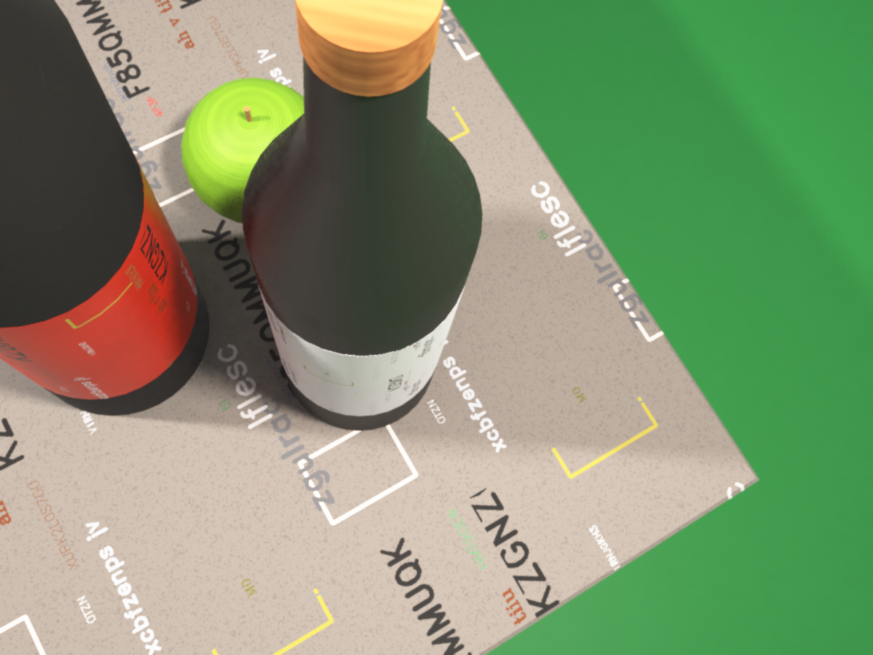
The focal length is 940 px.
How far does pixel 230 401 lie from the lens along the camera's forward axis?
466 millimetres

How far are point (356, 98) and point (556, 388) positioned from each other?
299 mm

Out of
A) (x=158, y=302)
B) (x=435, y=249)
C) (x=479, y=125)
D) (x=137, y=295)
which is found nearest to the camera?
(x=435, y=249)

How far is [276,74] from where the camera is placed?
517mm

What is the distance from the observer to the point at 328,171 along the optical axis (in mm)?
241

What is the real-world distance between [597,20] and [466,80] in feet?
3.057

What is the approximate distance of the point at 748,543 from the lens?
1184mm

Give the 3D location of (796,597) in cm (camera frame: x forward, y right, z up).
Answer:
(117.0, 44.7, -33.5)

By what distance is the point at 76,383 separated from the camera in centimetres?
39.0

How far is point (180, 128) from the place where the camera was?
50.3 cm

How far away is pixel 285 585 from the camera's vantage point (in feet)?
1.456

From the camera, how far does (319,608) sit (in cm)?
44.2

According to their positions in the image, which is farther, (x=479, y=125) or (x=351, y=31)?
(x=479, y=125)

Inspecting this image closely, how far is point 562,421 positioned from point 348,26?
32.0 centimetres

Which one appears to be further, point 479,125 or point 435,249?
point 479,125

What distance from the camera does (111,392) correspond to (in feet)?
1.359

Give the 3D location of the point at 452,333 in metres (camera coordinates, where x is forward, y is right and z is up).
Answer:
(0.485, 0.008, -0.003)

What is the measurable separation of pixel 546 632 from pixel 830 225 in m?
0.682

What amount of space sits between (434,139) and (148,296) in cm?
15.0

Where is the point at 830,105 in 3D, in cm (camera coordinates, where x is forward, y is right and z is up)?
(137.0, 57.1, 32.2)

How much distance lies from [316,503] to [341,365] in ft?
0.457

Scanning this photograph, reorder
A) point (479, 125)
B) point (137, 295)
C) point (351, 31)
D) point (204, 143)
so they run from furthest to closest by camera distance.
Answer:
point (479, 125) > point (204, 143) > point (137, 295) > point (351, 31)
